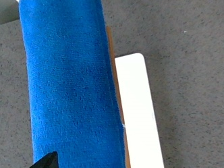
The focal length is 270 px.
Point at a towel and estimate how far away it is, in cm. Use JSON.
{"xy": [69, 123], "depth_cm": 24.3}
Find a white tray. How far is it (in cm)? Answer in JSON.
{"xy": [144, 137], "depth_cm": 39.0}
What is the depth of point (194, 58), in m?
0.408
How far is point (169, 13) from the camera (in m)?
0.436
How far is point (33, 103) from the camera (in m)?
0.260
